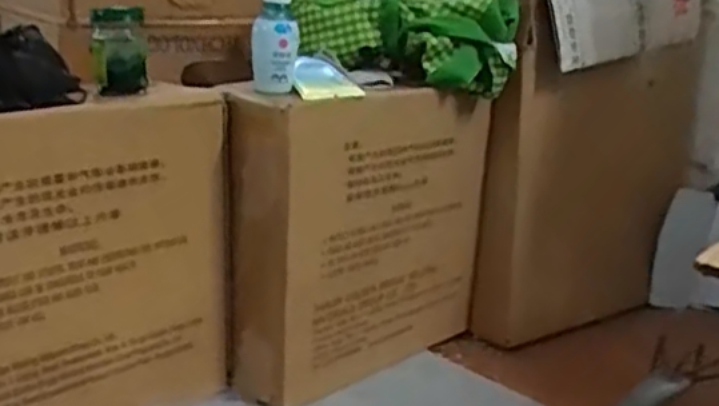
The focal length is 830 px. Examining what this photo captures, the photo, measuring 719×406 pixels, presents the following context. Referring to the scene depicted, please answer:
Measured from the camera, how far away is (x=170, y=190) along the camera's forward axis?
67.5 centimetres

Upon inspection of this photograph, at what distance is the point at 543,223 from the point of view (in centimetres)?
91.6

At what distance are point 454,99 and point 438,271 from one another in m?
0.174

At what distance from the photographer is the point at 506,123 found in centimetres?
87.8

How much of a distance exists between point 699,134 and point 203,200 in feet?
2.338

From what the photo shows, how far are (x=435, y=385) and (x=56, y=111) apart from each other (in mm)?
400

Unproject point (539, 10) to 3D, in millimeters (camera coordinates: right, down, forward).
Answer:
(178, -191, 831)

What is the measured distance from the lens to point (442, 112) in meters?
0.816

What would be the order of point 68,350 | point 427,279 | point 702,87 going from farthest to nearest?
point 702,87
point 427,279
point 68,350

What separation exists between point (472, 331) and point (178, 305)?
362 millimetres

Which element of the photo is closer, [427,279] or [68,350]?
[68,350]

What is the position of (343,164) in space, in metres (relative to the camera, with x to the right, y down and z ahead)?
(-0.014, -0.033, 0.717)

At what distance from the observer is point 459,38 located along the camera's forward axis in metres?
0.791

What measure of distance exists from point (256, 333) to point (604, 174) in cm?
46.4

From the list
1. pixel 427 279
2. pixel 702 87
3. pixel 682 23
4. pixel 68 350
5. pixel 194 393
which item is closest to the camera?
pixel 68 350

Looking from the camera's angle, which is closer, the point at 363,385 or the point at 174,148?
the point at 174,148

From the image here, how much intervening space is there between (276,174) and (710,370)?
47.0cm

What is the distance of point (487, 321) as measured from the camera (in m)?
0.915

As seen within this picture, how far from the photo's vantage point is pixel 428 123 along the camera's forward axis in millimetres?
804

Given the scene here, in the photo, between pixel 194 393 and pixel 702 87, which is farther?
pixel 702 87

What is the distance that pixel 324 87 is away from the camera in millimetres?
720

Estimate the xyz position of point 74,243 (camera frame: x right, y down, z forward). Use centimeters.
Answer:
(-21.4, 3.1, 61.9)

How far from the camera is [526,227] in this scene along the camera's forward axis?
897mm
